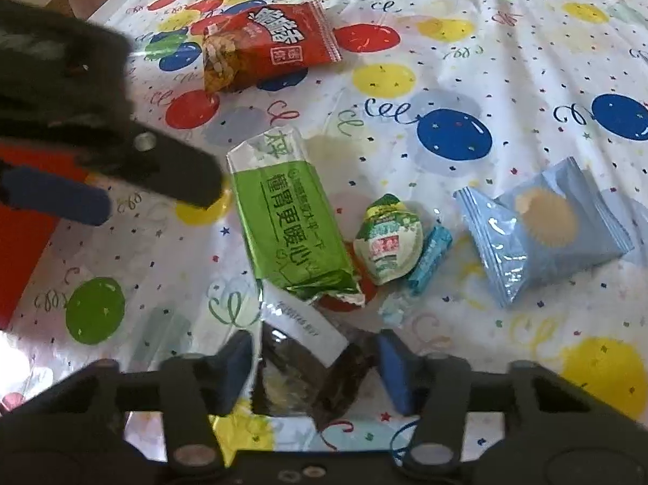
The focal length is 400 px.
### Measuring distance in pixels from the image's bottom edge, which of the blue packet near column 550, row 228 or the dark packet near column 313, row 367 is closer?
The dark packet.

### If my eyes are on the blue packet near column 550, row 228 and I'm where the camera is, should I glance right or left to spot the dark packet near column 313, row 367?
Left.

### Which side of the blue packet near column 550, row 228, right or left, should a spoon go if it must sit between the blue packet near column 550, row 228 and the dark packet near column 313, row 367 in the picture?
Left.

